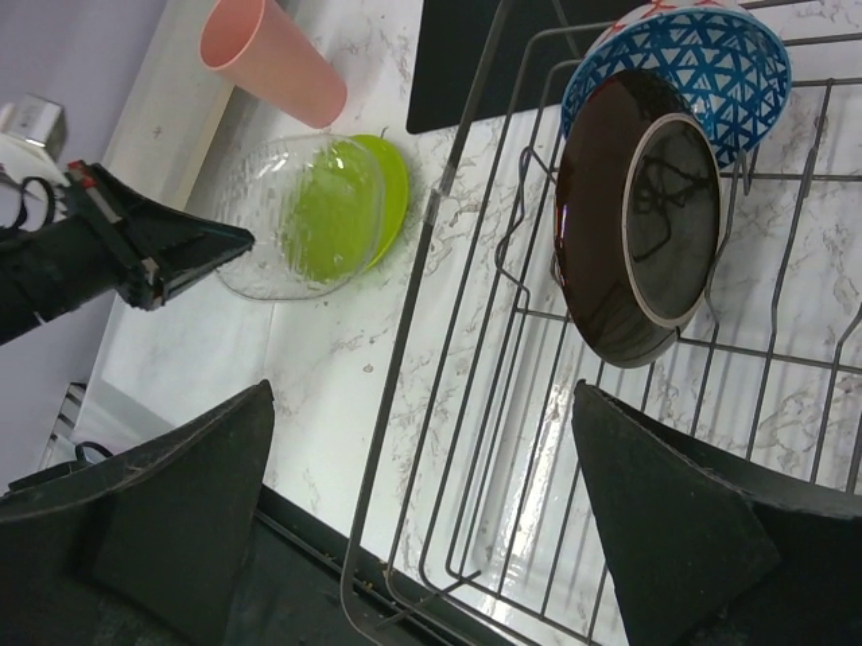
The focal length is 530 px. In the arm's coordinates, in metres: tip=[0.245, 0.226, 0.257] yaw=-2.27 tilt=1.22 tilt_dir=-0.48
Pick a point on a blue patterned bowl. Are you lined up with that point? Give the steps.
Blue patterned bowl: pixel (714, 50)
Where the gripper would land, going straight down: (613, 444)
Error right in the image ≈ 0.097 m
Error up in the image ≈ 0.214 m
Image right, in the arm's axes = (cos(yaw), sin(yaw)) = (cos(-2.27), sin(-2.27)) = (-0.644, -0.765)
Image up, in the arm's axes = (-sin(yaw), cos(yaw)) = (0.765, -0.644)
Move = error right × image right + error up × image up = 0.097 × (-0.644, -0.765) + 0.214 × (0.765, -0.644) = (0.101, -0.212) m
New position = tip + move = (0.245, 0.226) + (0.101, -0.212) = (0.346, 0.014) m
Length of the move = √(0.101² + (-0.212)²) = 0.235 m
Lined up (within 0.02 m)? 0.235 ≥ 0.02, so no
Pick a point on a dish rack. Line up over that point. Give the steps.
Dish rack: pixel (534, 588)
Where the gripper would land, going straight down: (613, 444)
Error right in the image ≈ -0.063 m
Error up in the image ≈ -0.095 m
Image right, in the arm's axes = (cos(yaw), sin(yaw)) = (cos(-2.27), sin(-2.27)) = (-0.644, -0.765)
Image up, in the arm's axes = (-sin(yaw), cos(yaw)) = (0.765, -0.644)
Move = error right × image right + error up × image up = -0.063 × (-0.644, -0.765) + (-0.095) × (0.765, -0.644) = (-0.032, 0.109) m
New position = tip + move = (0.245, 0.226) + (-0.032, 0.109) = (0.213, 0.335) m
Length of the move = √((-0.032)² + 0.109²) = 0.114 m
Already lined up (within 0.02 m)? 0.114 ≥ 0.02, so no
